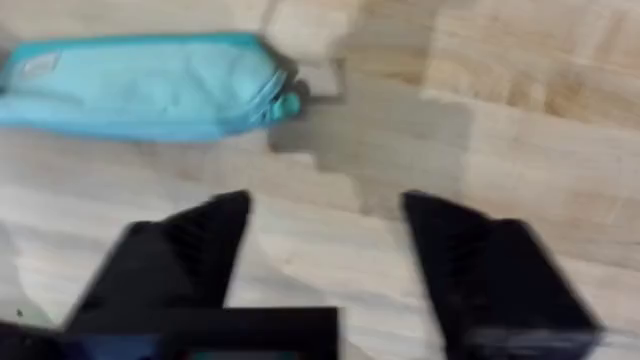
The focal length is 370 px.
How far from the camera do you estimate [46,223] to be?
1.267 feet

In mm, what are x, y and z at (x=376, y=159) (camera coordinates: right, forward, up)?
(49, 344, 14)

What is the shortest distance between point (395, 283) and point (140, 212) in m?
0.280

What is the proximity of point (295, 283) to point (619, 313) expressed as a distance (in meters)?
0.362

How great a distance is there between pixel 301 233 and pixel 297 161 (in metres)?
0.080

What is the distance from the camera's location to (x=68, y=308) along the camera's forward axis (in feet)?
1.418

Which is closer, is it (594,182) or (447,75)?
(447,75)

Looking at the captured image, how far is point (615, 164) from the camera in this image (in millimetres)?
338

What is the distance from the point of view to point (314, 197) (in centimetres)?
36.3

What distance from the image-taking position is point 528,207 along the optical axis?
35.8cm

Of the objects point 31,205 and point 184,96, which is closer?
point 184,96

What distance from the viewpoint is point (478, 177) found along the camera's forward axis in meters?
0.348

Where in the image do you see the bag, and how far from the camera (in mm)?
(140, 85), 245 mm

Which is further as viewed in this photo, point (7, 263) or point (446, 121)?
point (7, 263)

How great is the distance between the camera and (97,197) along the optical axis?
371 millimetres

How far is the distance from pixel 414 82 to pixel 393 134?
0.161 ft

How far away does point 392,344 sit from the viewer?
0.437 meters

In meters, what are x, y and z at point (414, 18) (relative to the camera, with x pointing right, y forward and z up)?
(0.073, 0.295, 0.126)
